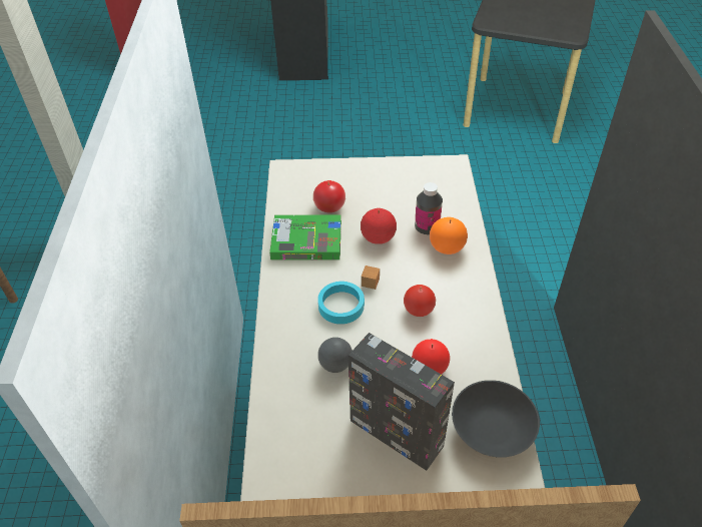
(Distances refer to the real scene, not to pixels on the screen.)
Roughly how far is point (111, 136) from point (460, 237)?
751mm

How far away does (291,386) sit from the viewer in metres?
1.295

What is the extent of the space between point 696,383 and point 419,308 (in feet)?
1.846

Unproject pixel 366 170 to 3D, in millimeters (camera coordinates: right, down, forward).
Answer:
(38, -233, 1724)

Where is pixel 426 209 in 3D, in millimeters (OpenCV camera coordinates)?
(166, -118, 1510)

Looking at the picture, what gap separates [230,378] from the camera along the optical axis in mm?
1973

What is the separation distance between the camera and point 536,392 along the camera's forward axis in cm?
203.2

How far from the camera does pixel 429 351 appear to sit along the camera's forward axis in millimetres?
1263

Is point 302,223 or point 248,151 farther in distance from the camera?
point 248,151

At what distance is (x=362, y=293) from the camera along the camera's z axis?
4.648ft

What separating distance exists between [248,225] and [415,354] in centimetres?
139.4

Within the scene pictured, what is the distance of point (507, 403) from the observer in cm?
124.5

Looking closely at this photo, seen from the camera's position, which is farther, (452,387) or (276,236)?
(276,236)

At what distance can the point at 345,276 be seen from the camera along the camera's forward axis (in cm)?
148.2

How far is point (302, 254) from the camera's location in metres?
1.504

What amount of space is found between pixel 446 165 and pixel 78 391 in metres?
1.116

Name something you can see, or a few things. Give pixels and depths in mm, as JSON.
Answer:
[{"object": "box", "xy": [305, 237], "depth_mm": 1528}, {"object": "cube", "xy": [370, 277], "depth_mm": 1435}, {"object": "bottle", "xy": [428, 208], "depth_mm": 1506}, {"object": "bowl", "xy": [496, 418], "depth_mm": 1234}]

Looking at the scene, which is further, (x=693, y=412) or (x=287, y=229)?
(x=287, y=229)
